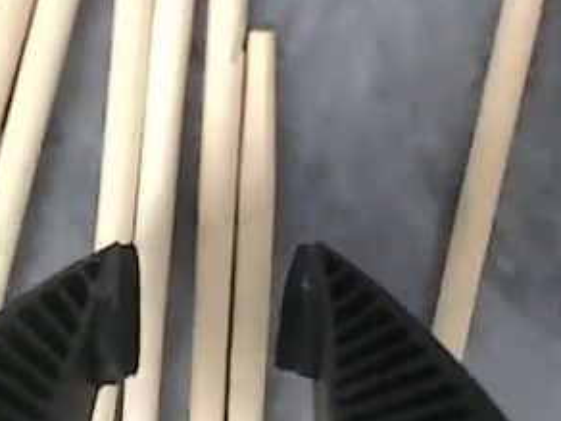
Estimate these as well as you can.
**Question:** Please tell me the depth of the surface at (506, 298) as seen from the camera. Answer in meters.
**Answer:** That's 0.150 m.

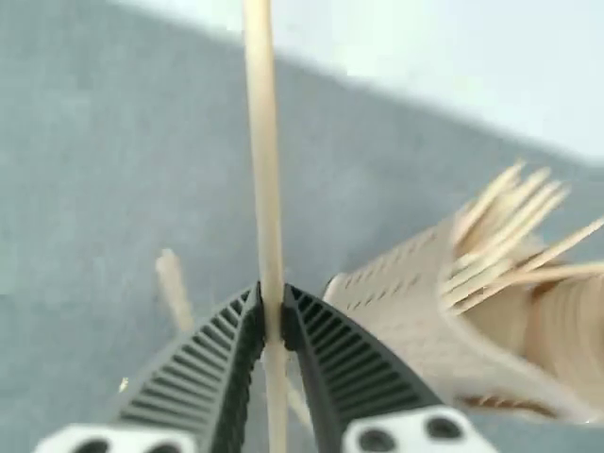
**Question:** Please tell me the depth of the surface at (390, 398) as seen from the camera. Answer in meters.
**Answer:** That's 0.084 m.

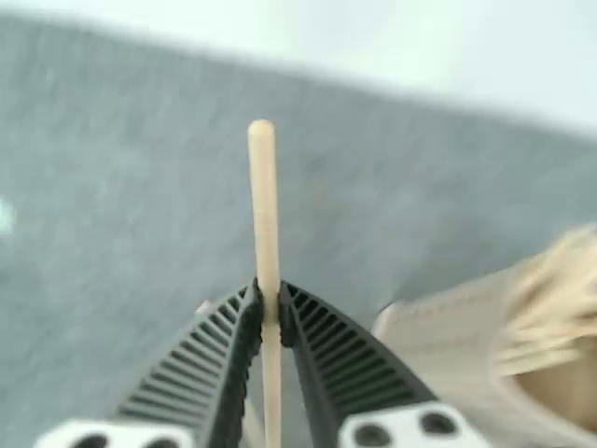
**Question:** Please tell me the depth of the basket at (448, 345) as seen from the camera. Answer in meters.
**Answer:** That's 0.248 m.

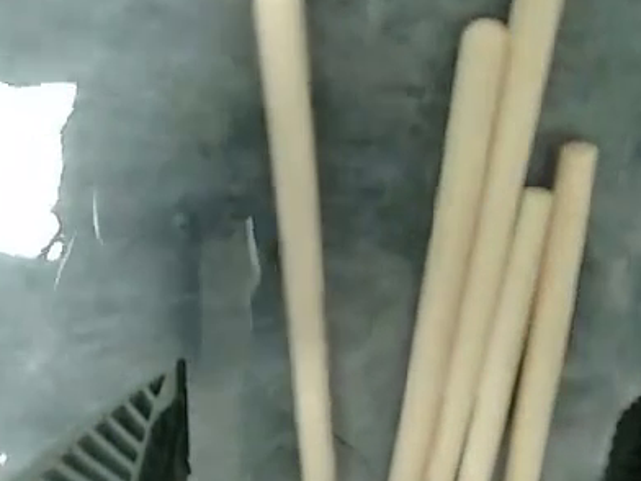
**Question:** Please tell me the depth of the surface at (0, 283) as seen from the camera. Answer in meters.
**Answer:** That's 0.114 m.

